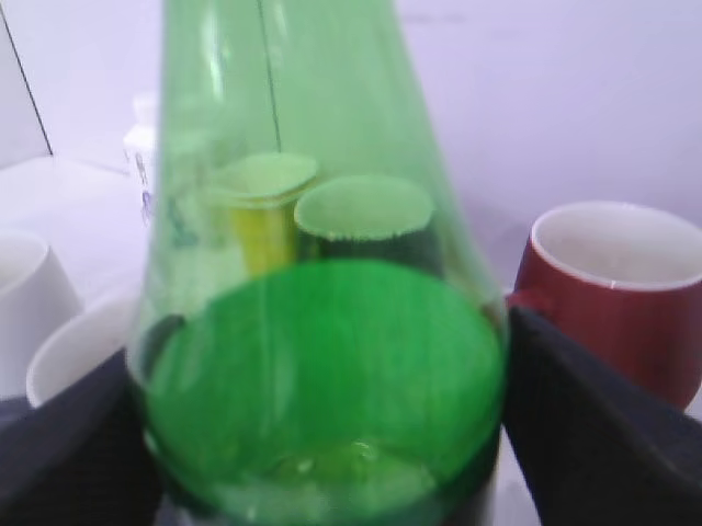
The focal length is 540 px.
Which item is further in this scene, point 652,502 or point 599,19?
point 599,19

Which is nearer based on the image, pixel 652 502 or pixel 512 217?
pixel 652 502

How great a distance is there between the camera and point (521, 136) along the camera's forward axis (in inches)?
13.16

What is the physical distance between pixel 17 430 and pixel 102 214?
0.525m

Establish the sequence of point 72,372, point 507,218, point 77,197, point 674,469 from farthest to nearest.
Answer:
point 77,197, point 507,218, point 72,372, point 674,469

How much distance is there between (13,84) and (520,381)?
2.482 feet

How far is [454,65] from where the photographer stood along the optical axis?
1.110 ft

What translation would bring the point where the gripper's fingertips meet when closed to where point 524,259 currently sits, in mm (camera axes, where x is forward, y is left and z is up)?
(153, -88, 17)

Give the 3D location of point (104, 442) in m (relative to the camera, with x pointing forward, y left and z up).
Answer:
(0.081, 0.037, -0.030)

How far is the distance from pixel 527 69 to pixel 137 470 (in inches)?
11.63

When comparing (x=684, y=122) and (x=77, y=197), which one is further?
(x=77, y=197)

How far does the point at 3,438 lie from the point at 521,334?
0.287ft

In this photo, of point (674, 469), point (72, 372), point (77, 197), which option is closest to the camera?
point (674, 469)

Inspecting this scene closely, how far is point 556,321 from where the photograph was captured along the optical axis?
251 mm

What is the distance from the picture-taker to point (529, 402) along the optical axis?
10.4cm

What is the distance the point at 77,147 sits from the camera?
670 millimetres

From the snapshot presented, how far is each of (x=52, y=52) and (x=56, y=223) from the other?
0.658 feet

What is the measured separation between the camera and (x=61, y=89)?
625 mm

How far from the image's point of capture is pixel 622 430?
0.074 metres

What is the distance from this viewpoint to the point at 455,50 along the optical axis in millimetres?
333

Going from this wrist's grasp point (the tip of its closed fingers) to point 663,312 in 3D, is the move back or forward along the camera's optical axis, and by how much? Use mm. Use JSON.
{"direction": "forward", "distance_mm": 109}

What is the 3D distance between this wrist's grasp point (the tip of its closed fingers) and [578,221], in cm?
20.9

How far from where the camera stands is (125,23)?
50.6 centimetres

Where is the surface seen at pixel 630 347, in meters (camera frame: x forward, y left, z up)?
(0.240, -0.122, -0.046)

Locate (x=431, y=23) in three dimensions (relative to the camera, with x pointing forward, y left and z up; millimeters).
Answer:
(334, -48, 136)

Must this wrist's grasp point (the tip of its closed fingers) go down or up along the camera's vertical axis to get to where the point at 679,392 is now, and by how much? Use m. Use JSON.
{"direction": "down", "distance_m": 0.045}

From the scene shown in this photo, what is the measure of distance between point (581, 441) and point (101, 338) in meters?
0.193
